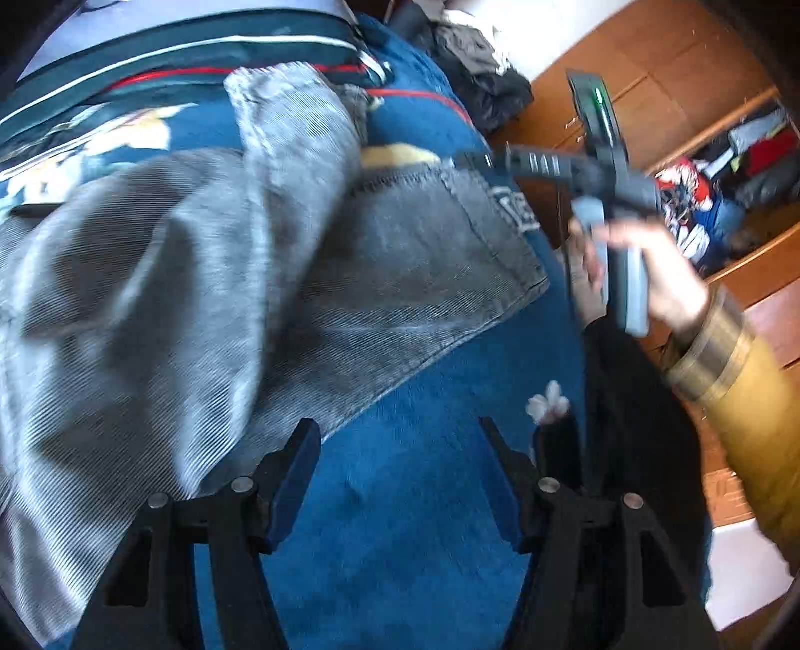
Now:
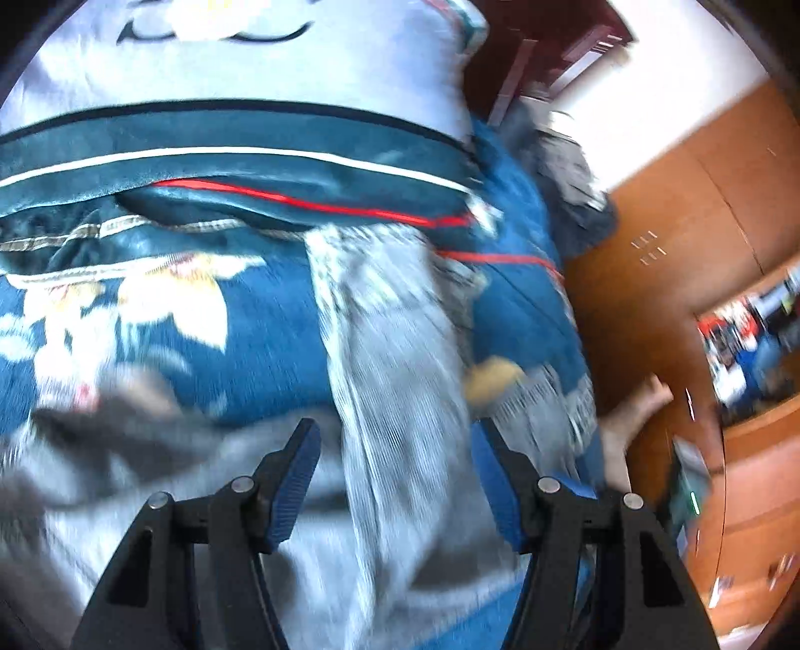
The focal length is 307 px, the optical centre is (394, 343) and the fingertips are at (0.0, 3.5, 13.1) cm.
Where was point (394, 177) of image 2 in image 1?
[290, 43]
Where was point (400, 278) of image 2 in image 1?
[295, 79]
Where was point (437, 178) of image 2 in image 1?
[325, 38]
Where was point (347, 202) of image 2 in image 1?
[256, 63]
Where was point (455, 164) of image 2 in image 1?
[339, 29]
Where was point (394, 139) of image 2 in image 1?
[286, 19]
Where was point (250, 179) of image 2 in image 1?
[182, 63]
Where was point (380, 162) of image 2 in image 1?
[277, 35]
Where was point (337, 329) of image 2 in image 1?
[248, 110]
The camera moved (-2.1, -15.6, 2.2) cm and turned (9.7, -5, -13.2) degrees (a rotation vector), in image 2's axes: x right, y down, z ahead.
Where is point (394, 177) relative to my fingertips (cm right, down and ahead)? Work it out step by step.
In image 1: (290, 43)
Lens distortion: too large to triangulate
Estimated depth ≈ 21.0 cm
Right of the camera ≈ 0.0 cm
Down from the camera ≈ -12.7 cm
Offset = (right, down, depth) − fingertips = (0.0, -12.7, 21.0) − (0.0, 3.5, 13.1) = (0.0, -16.2, 7.9) cm
Between the fingers? no
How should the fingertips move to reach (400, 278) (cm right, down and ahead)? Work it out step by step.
In image 1: (295, 79)
Lens distortion: too large to triangulate
Estimated depth ≈ 20.5 cm
Right of the camera = (x − centre x) × depth / focal length = (400 − 394) × 20.5 / 307 = 0.4 cm
Down from the camera = (y − centre y) × depth / focal length = (278 − 343) × 20.5 / 307 = -4.3 cm
Offset = (right, down, depth) − fingertips = (0.4, -4.3, 20.5) − (0.0, 3.5, 13.1) = (0.4, -7.8, 7.4) cm
Between the fingers? no
